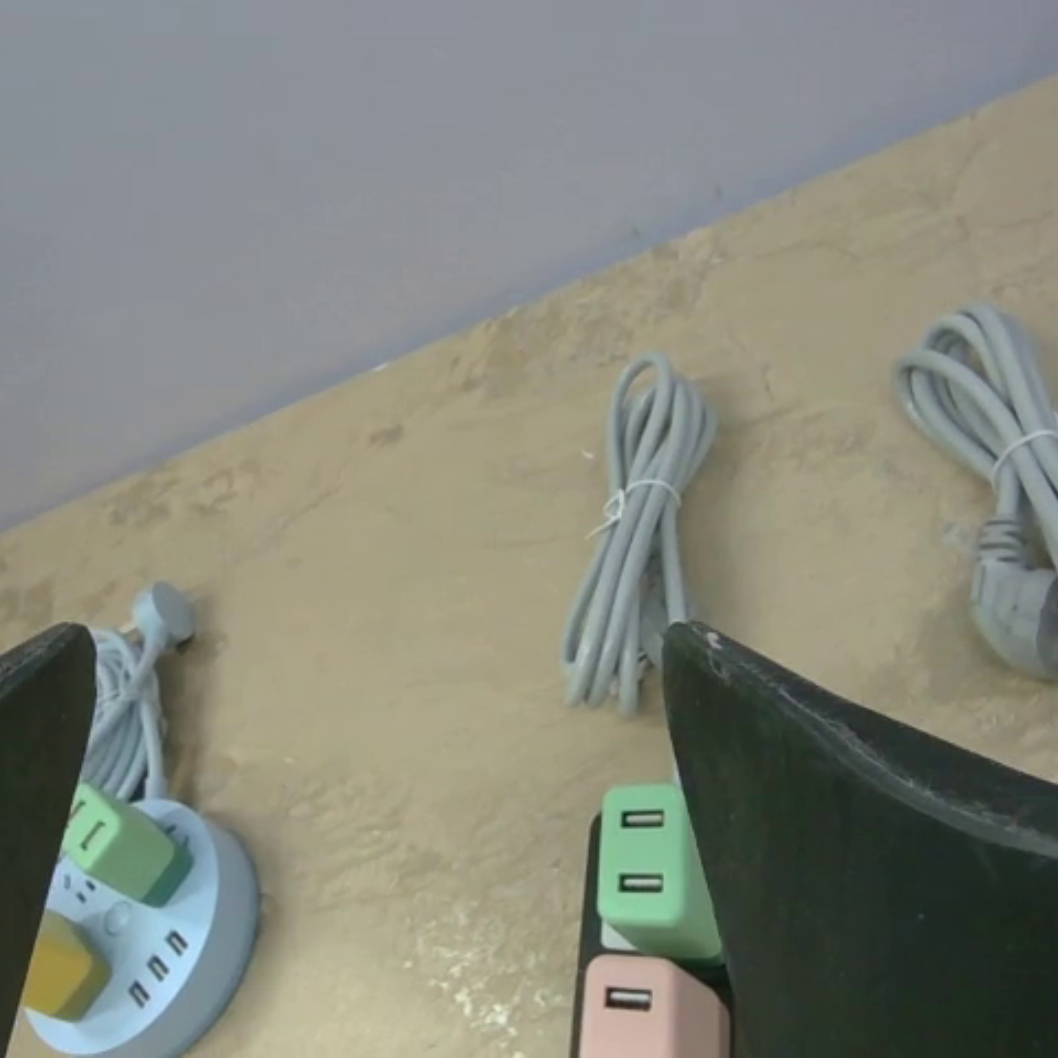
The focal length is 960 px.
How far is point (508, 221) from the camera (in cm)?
54.2
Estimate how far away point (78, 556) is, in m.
0.658
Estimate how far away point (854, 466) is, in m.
0.393
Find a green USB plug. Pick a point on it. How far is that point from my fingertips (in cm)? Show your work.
Where the fingertips would meet: at (377, 643), depth ≈ 15.0 cm
Green USB plug: at (120, 847), depth ≈ 37.7 cm
Ahead = object depth - fingertip depth = 37.7 - 15.0 = 22.7 cm
Right of the fingertips ≈ -10.4 cm
Down from the fingertips ≈ 10.4 cm
Straight-line distance = sqrt(ahead^2 + right^2 + down^2) = sqrt(22.7^2 + (-10.4)^2 + 10.4^2) = 27.0 cm
